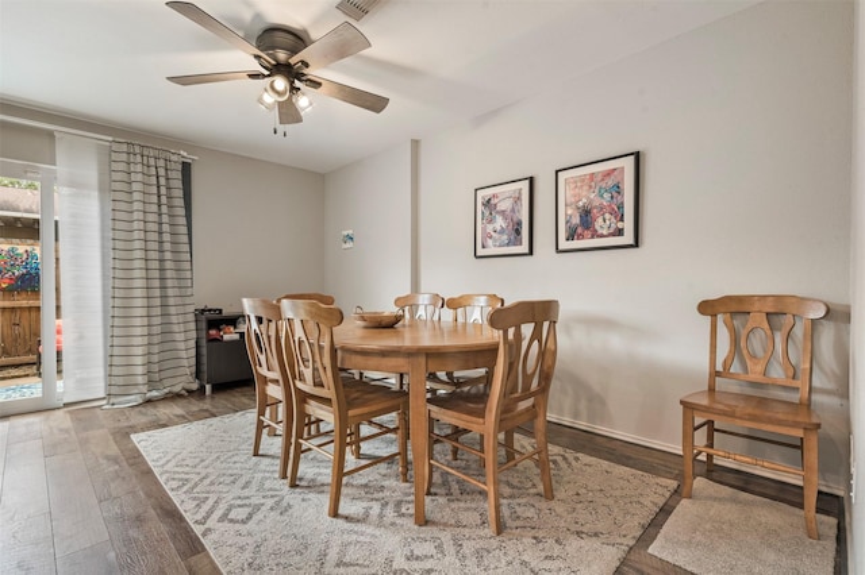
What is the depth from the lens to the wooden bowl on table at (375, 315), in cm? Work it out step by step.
Edge pixels: (353, 315), (402, 319)
Actual span across the line of sight: about 28.7 cm
Span in the image = sqrt((402 - 353)^2 + (319 - 315)^2) = 49 px
Focal length: about 400 px
Depth = focal length * actual span / span in the image = 400 * 28.7 / 49 = 234.3 cm
